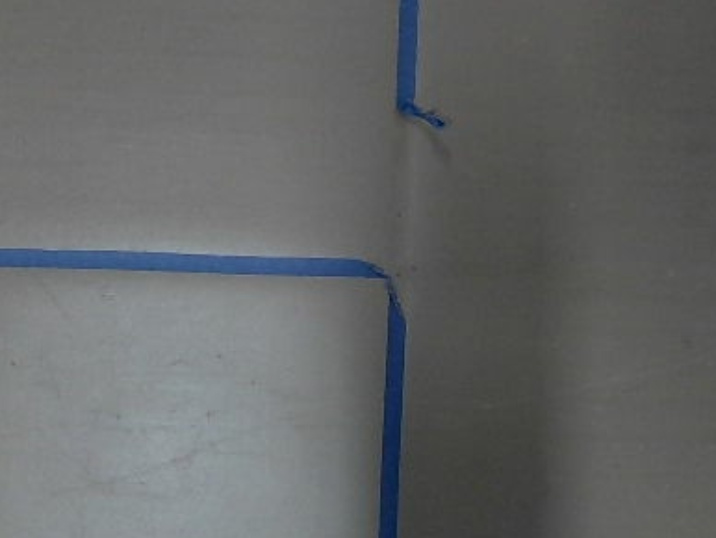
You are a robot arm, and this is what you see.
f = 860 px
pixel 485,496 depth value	18.8 inches
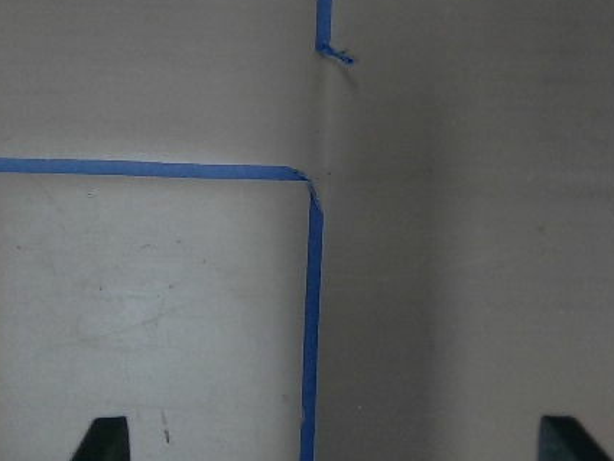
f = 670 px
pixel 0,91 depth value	17.6 inches
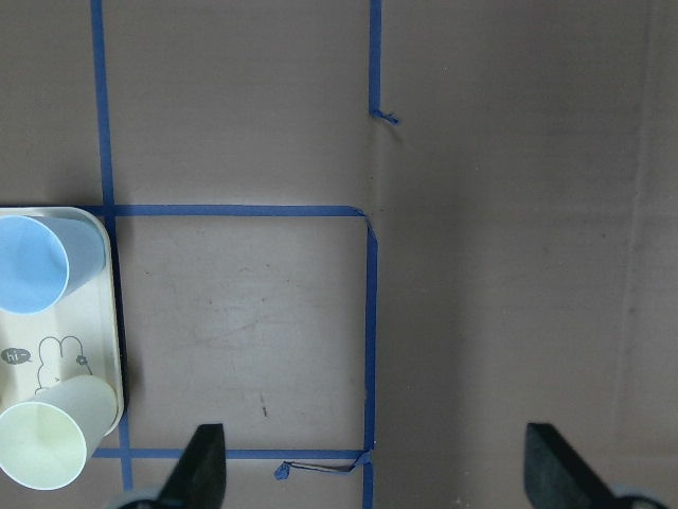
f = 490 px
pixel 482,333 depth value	18.2 inches
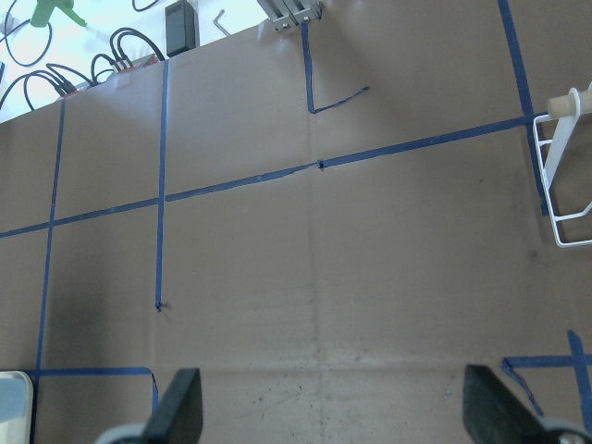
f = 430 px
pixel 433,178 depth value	18.7 inches
